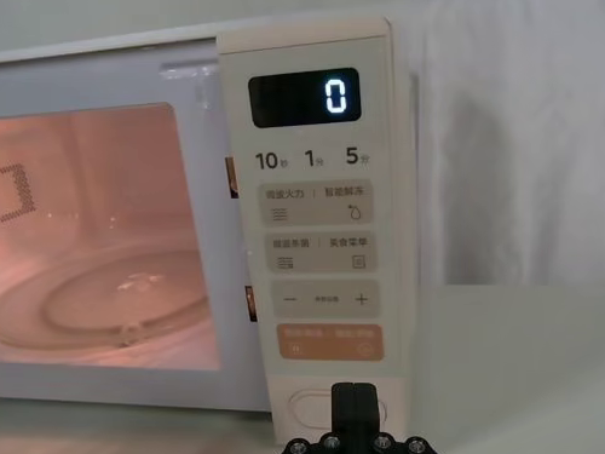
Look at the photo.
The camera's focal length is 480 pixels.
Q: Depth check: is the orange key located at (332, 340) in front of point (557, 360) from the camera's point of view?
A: Yes
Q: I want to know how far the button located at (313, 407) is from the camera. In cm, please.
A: About 28 cm
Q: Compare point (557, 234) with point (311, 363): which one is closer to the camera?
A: Point (311, 363)
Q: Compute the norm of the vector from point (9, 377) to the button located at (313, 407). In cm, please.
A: About 24 cm
